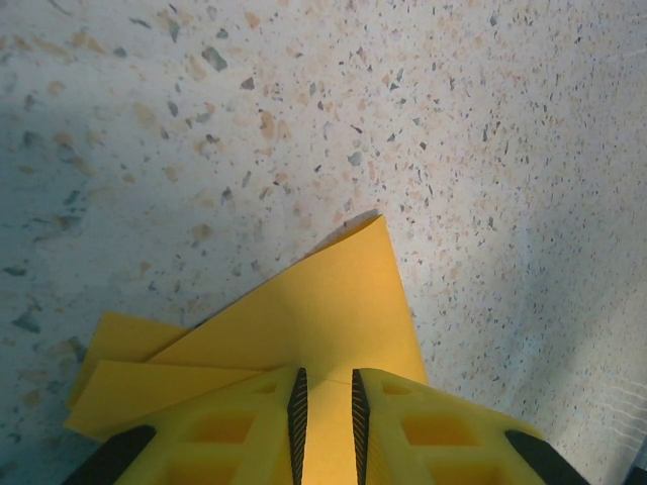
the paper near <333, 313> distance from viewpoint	0.099 metres
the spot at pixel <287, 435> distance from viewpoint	0.067 metres
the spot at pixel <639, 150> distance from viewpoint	0.255 metres
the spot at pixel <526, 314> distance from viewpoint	0.175 metres
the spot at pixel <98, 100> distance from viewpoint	0.062 metres
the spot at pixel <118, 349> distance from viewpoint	0.069 metres
